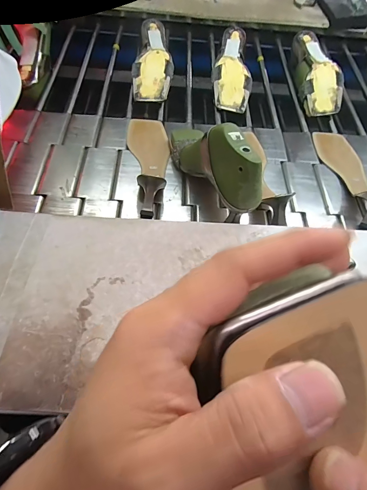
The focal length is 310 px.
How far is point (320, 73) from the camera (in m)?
0.685
